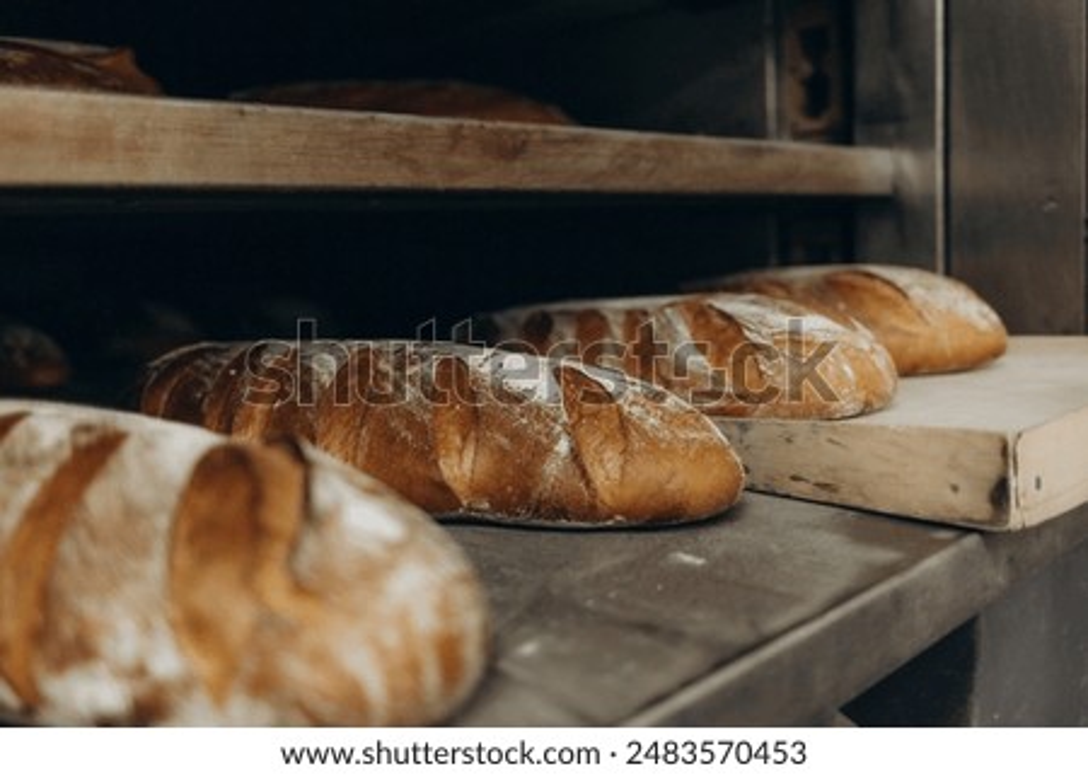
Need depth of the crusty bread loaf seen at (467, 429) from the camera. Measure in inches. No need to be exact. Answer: 30 in.
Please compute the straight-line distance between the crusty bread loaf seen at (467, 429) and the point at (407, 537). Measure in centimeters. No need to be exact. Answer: 18 cm.
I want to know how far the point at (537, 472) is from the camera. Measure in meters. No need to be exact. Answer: 0.76 m.
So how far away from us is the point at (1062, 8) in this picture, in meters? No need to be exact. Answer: 1.09 m.
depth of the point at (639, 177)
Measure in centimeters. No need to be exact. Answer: 94 cm.
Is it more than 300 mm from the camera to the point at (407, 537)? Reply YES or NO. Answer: YES.
